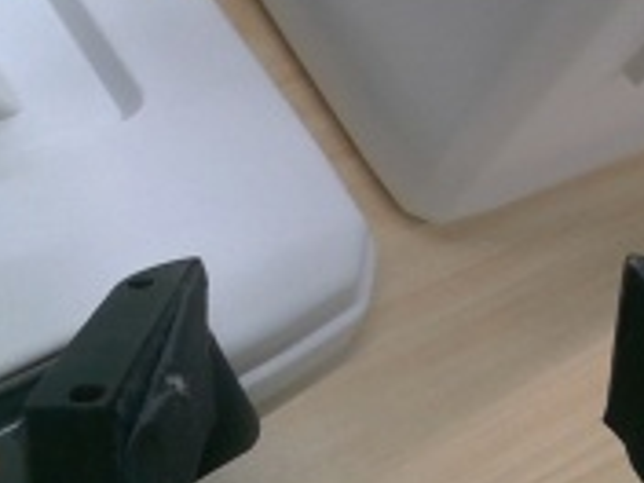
Which one is farther, camera-wise: the point at (305, 389) or the point at (638, 294)?

point at (305, 389)

Which one is farther, camera-wise: the point at (93, 360) or the point at (159, 203)?

point at (159, 203)

Please tell me the depth of the point at (338, 353) as seen from the camera. [inches]

7.8

does the point at (261, 243) exceed 3 inches in distance from the camera
(yes/no)

yes

how far is the point at (338, 353) from the point at (159, 203) in real life
[inches]

2.3

